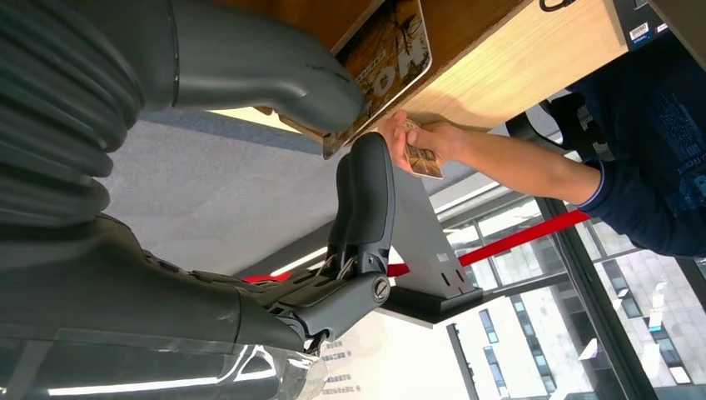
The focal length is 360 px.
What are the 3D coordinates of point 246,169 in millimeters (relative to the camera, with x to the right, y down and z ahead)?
(-636, -210, 2145)

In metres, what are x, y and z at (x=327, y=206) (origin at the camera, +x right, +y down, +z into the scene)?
(-0.221, 0.014, 3.209)

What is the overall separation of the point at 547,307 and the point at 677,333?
0.937 metres

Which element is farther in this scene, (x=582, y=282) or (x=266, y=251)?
(x=266, y=251)

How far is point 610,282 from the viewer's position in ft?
10.521

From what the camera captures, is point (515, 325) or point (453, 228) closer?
point (515, 325)

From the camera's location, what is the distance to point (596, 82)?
0.732 metres

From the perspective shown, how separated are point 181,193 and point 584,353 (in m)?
3.626

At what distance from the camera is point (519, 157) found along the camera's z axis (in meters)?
0.504

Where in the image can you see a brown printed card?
(387, 53)

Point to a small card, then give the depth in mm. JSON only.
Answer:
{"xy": [421, 156], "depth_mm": 421}

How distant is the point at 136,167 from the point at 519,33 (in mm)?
1935

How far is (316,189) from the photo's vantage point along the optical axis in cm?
276.7

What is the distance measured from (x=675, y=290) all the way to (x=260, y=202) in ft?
11.137

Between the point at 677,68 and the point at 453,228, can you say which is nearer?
the point at 677,68

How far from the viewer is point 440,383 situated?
3501mm

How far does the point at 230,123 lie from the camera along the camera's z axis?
1679 mm

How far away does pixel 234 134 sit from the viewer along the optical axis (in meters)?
1.770

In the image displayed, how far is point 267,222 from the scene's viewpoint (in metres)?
3.144
